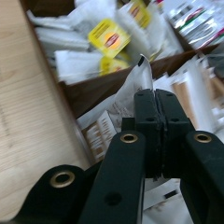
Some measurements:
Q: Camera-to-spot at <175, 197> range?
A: Somewhere near 12.4 cm.
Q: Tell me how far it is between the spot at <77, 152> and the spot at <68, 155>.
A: About 0.7 cm apart.
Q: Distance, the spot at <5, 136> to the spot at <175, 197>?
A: The distance is about 14.1 cm.
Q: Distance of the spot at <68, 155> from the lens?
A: 17.3 cm or so.
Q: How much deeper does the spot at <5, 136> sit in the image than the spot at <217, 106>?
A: About 3.5 cm.
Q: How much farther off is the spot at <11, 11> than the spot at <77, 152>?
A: Around 8.7 cm, I think.
